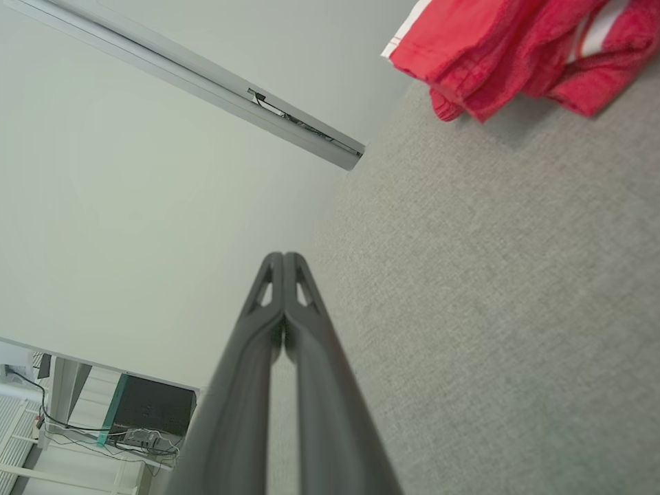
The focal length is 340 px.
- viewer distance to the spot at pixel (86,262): 81.0 cm
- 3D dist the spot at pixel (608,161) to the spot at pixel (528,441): 12.5 cm
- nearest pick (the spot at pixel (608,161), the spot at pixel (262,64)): the spot at pixel (608,161)
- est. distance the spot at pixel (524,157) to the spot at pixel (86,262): 97.0 cm
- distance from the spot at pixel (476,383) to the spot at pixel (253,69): 60.5 cm
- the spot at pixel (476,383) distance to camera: 17.2 cm
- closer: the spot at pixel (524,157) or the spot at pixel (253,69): the spot at pixel (524,157)
